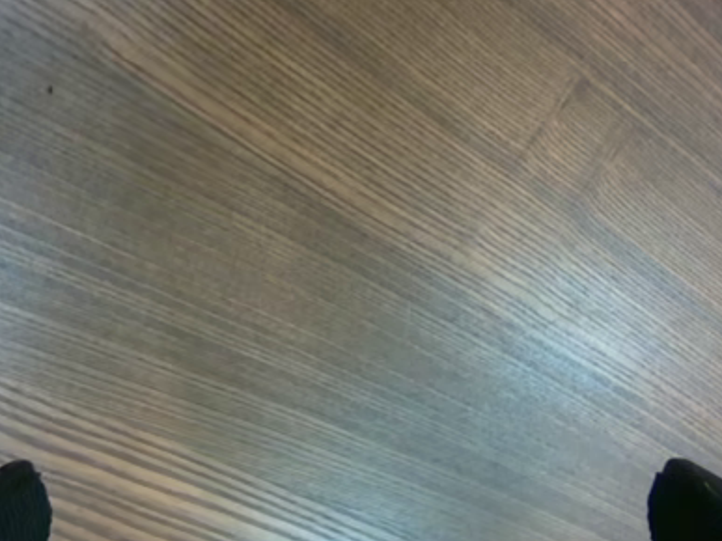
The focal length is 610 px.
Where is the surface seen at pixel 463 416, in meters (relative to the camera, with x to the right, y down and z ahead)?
(0.049, 0.070, 0.288)

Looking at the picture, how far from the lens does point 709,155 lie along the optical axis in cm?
28.3

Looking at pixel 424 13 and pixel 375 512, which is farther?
pixel 375 512

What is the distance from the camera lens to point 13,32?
0.190 m

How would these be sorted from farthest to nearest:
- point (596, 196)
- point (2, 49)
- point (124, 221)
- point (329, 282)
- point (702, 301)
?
point (702, 301), point (596, 196), point (329, 282), point (124, 221), point (2, 49)

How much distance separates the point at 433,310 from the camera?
0.872ft

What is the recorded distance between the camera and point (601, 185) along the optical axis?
271mm

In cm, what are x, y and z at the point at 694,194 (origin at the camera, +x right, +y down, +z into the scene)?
(15.8, -3.6, 28.8)

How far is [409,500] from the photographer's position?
0.967 feet

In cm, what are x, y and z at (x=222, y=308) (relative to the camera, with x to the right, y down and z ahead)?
(-5.4, 1.5, 23.8)

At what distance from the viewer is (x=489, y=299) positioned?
10.72 inches

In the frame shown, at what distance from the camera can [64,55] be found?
196 millimetres

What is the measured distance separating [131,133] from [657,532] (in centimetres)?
19.2

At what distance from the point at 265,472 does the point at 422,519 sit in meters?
0.088

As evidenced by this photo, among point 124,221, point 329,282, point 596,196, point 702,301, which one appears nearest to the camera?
point 124,221

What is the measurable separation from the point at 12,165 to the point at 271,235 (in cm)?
9.2

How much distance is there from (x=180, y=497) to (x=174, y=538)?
0.022 meters

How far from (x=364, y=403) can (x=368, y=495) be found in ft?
0.164

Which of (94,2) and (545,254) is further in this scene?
(545,254)

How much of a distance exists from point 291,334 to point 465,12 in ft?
0.468

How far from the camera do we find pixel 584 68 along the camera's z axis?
0.251 meters

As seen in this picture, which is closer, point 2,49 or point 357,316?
point 2,49

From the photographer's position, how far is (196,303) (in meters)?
0.234
